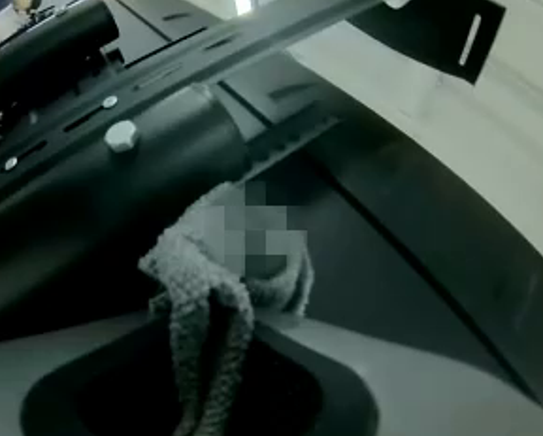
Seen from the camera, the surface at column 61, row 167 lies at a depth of 0.09 meters.
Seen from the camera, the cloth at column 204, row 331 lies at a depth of 0.09 meters.
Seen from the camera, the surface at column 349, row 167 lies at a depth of 0.26 meters.
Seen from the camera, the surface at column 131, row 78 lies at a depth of 0.18 meters.
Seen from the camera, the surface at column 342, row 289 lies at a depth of 0.21 meters.
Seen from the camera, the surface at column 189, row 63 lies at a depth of 0.18 meters.
